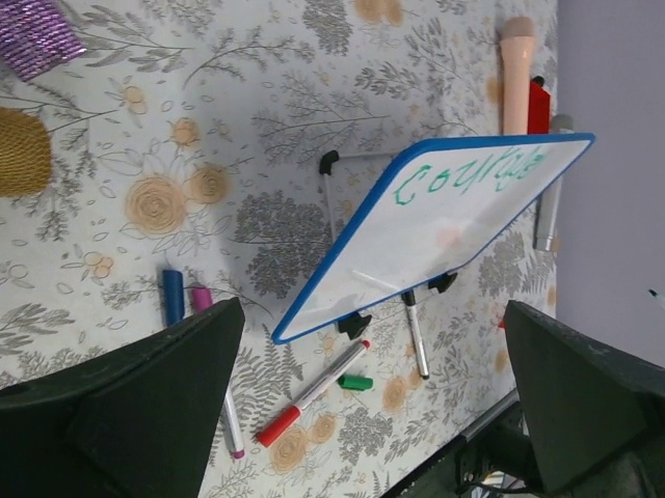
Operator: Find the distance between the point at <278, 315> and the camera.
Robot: ~0.385 meters
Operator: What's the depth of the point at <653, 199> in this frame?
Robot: ~0.714 meters
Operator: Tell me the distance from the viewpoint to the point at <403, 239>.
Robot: ~0.323 meters
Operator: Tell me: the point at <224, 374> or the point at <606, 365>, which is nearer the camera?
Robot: the point at <606, 365>
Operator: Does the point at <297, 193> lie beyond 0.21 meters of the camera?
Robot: yes
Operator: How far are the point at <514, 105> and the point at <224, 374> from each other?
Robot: ~0.606 meters
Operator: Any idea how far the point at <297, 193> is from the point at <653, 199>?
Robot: ~0.666 meters
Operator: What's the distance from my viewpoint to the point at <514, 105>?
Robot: ~0.611 meters
